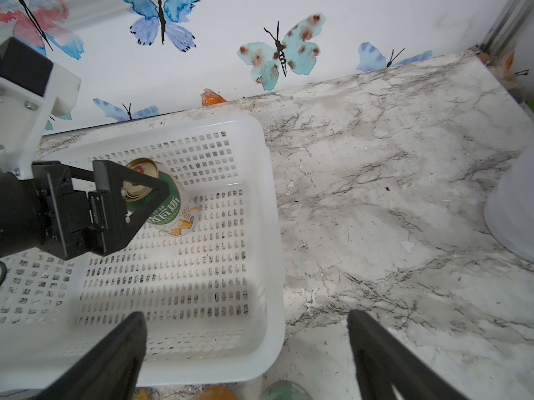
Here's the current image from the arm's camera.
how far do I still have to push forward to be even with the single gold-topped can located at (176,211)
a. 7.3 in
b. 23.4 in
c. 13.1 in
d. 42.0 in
a. 7.3 in
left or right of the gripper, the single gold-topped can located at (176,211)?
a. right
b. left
b. left
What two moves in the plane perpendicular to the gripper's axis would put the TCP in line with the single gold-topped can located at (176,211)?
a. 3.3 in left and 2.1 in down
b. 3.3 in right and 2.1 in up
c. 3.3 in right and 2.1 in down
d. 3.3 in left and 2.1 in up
a. 3.3 in left and 2.1 in down
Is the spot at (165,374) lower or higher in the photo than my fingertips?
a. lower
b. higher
a. lower
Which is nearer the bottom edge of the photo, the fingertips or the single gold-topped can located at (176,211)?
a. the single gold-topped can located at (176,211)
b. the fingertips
b. the fingertips
